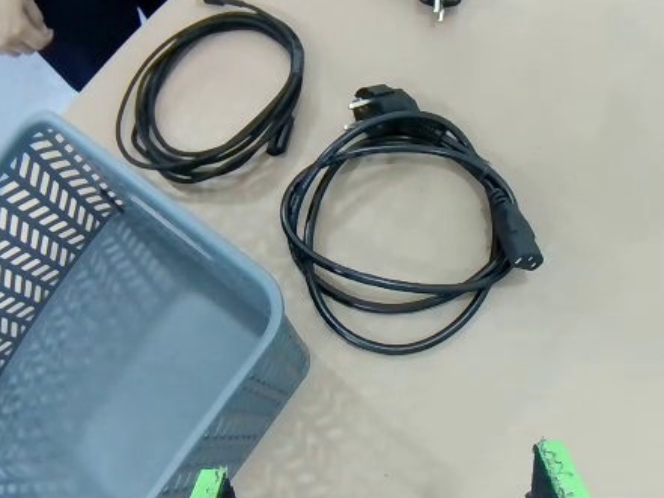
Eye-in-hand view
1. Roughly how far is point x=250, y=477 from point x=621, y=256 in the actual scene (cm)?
29.6cm
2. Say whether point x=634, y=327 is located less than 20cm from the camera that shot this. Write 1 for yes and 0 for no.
0
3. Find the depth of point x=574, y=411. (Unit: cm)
31.3cm
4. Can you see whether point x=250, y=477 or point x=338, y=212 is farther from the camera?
point x=338, y=212
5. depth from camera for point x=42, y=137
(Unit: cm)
31.2cm
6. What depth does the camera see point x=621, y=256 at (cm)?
34.4cm
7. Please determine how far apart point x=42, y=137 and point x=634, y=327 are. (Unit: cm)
41.0cm
